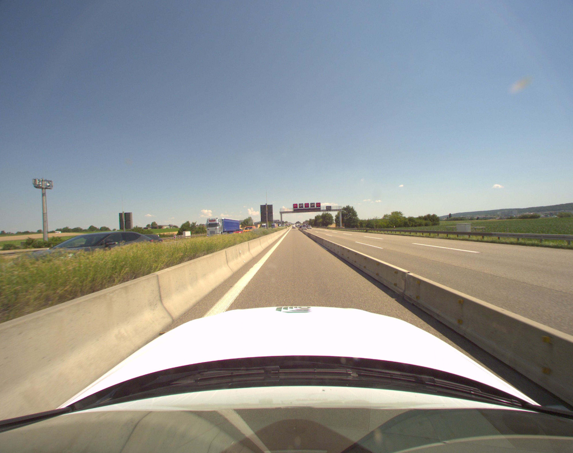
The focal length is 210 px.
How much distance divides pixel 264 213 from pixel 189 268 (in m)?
27.6

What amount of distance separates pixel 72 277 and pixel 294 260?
283 inches

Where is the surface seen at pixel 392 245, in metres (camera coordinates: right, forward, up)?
(7.37, 15.51, -1.47)

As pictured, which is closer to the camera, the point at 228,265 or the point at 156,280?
the point at 156,280

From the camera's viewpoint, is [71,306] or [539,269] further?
[539,269]

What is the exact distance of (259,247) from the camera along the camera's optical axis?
519 inches

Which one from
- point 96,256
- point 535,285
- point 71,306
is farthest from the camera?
point 535,285

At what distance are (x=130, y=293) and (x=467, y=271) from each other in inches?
342

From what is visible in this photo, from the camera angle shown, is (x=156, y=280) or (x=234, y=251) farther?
(x=234, y=251)

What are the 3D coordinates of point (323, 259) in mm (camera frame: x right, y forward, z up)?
(1504, 9873, -1541)

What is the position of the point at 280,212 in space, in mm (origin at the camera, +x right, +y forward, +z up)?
(-3411, 71864, 4158)

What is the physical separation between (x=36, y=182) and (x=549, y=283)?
119 m

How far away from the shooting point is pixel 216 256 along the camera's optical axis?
19.9 feet

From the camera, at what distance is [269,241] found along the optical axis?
61.1 feet

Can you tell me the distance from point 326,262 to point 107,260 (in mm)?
6895

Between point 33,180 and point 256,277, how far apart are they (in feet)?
371

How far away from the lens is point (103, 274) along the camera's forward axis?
10.9ft

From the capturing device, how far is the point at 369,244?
1705cm

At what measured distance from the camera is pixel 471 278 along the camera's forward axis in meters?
5.97

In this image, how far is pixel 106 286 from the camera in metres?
2.98

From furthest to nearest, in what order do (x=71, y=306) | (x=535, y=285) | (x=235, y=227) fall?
(x=235, y=227) > (x=535, y=285) > (x=71, y=306)

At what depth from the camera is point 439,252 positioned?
11.4 m

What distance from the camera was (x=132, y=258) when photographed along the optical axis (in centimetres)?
407
